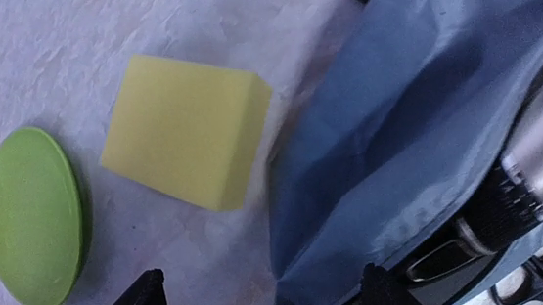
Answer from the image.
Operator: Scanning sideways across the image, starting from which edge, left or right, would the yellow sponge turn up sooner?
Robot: left
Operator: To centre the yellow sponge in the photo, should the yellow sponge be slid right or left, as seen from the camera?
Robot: right
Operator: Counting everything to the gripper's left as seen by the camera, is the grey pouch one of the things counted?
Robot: no
